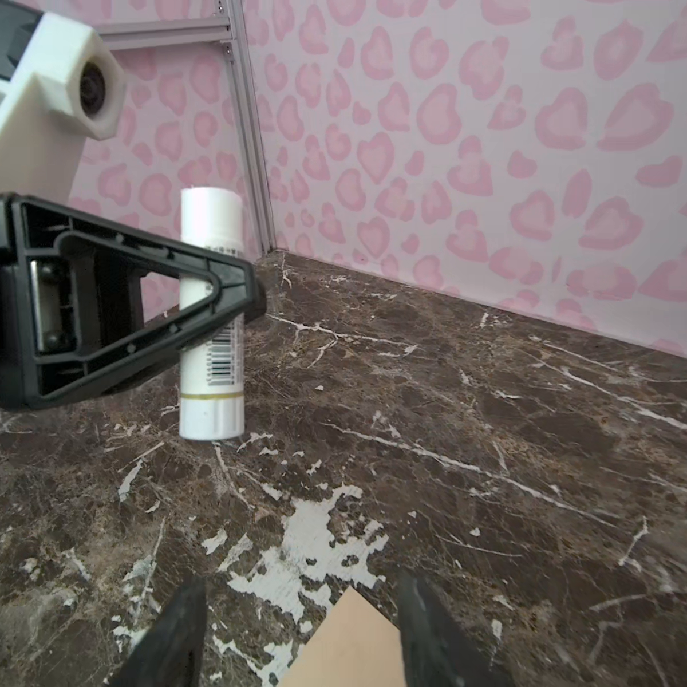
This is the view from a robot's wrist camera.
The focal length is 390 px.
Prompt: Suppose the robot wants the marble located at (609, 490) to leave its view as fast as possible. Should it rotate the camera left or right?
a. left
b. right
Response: a.

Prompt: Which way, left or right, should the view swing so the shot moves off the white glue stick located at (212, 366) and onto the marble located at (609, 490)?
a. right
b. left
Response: a.

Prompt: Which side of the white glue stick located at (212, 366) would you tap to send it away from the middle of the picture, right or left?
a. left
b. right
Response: b.

